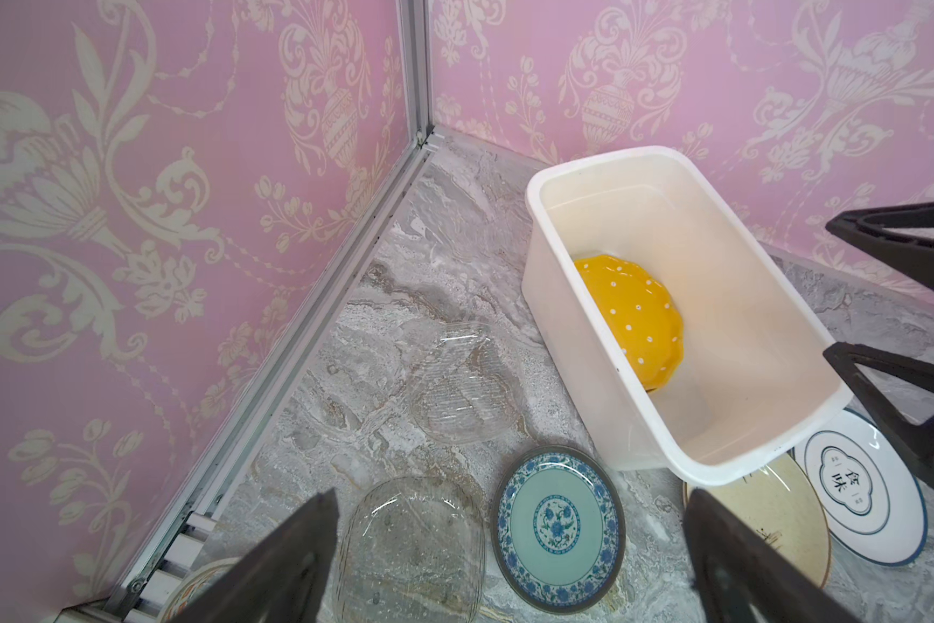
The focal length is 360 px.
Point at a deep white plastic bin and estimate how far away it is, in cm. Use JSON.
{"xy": [753, 390], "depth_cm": 44.8}
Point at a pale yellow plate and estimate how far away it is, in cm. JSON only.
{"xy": [771, 498], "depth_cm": 45.6}
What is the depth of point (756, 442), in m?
0.312
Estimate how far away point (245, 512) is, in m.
0.372
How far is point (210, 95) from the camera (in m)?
0.304
